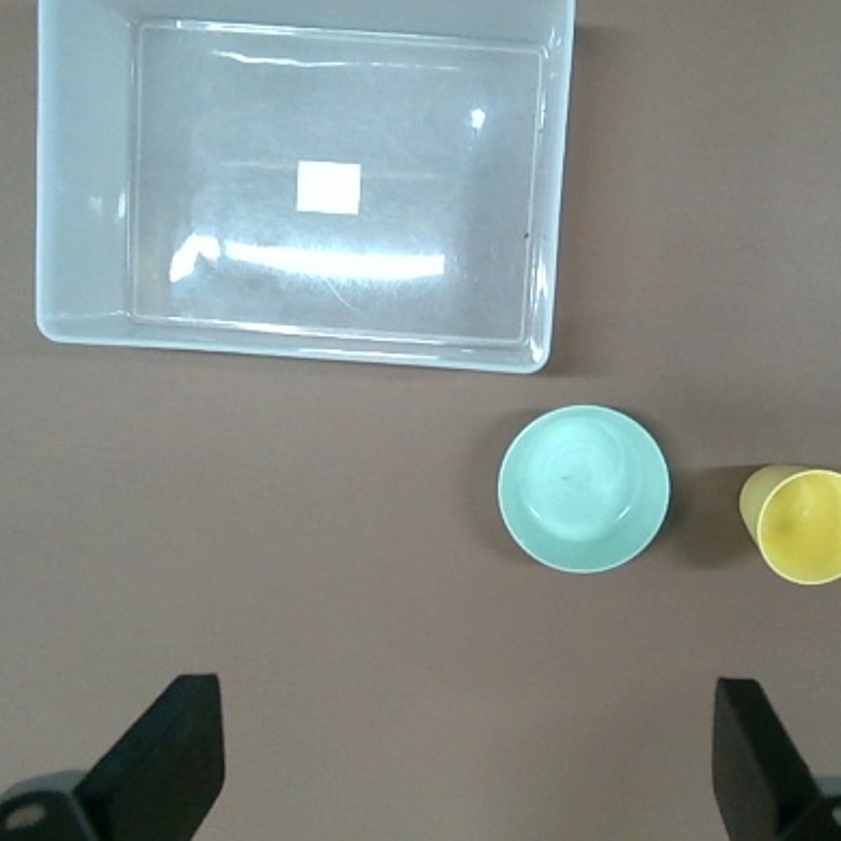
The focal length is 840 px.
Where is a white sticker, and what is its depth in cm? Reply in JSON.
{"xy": [328, 186], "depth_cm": 60.3}
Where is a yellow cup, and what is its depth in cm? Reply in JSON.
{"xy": [807, 516], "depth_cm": 62.0}
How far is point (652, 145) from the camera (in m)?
0.60
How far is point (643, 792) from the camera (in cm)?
65.8
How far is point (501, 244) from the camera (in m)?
0.61
